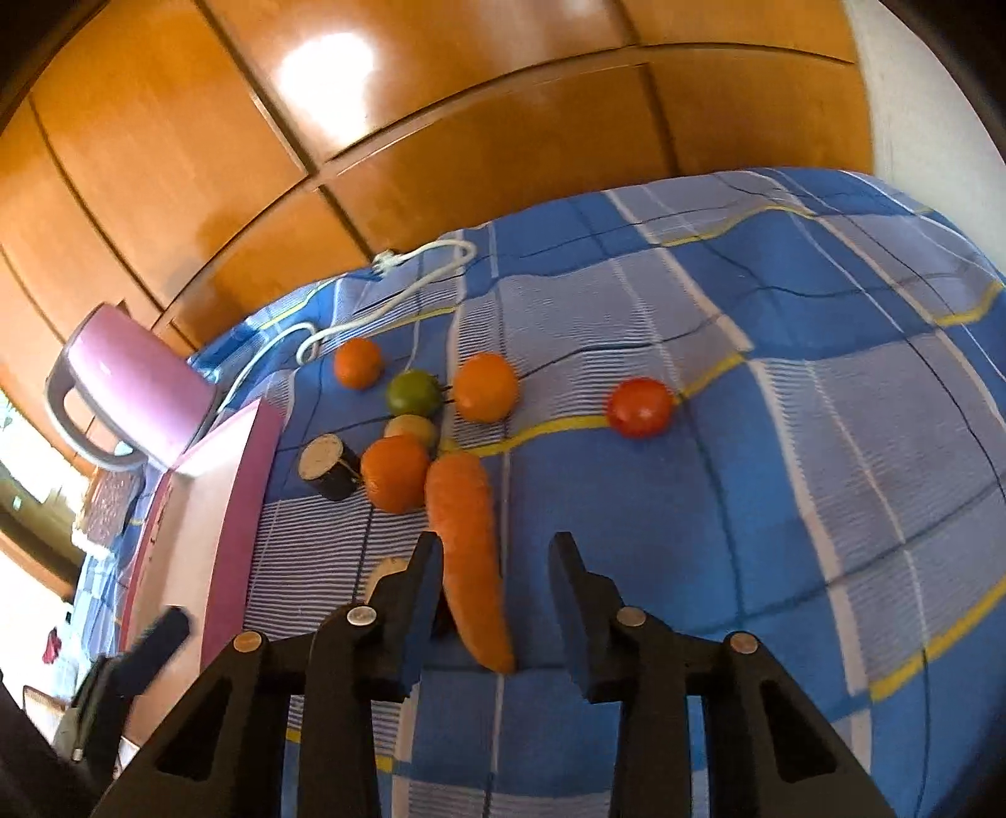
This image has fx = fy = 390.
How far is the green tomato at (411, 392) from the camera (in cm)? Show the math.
True span ≈ 3.4 cm
Edges: (387, 392), (441, 394)
Span in the image = √((441 − 387)² + (394 − 392)²) = 54 px
Depth = focal length × true span ÷ span in the image = 390 × 3.4 ÷ 54 = 24.6 cm
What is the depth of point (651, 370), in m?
0.191
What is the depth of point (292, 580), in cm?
19.9
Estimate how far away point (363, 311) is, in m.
0.369
